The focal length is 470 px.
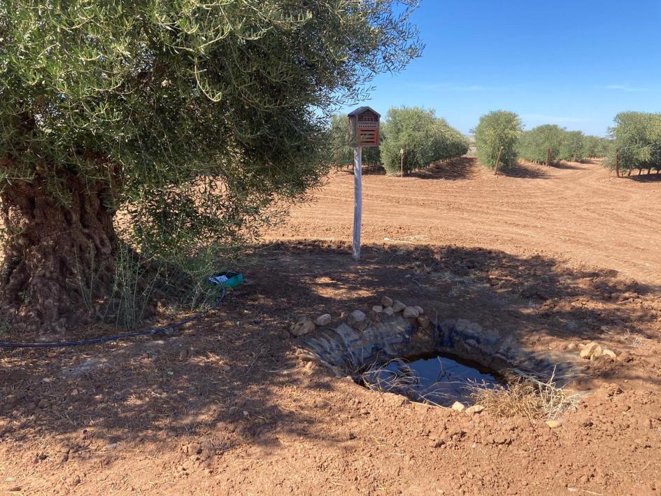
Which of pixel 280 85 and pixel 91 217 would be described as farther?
pixel 91 217

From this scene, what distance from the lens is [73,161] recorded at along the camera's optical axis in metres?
4.29

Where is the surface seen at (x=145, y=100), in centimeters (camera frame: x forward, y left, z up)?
(408, 160, 128)

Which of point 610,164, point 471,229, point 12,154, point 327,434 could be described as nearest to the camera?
point 327,434

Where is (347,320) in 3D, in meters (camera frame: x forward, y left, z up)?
(6.04, -0.22, -0.93)

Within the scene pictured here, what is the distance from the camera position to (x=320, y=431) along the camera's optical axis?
3.83 meters

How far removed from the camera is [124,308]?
5.55 meters

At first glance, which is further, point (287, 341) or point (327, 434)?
point (287, 341)

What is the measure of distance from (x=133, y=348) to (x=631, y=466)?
4.59 meters

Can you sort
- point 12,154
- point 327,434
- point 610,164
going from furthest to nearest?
point 610,164 → point 12,154 → point 327,434

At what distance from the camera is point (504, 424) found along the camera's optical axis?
13.2ft

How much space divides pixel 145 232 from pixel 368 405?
9.38 ft

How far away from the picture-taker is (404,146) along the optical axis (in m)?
24.7

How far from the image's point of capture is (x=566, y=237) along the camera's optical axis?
11453 mm

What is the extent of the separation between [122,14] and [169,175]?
1.25m

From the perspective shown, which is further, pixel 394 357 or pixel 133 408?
pixel 394 357

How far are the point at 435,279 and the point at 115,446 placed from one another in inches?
227

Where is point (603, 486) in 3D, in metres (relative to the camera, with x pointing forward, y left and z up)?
(3.36, -1.95, -1.70)

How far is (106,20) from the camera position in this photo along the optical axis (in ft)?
11.3

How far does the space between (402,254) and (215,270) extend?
193 inches

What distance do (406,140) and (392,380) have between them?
20.5 metres

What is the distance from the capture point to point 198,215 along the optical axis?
5059 millimetres

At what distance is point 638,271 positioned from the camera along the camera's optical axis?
28.8 feet
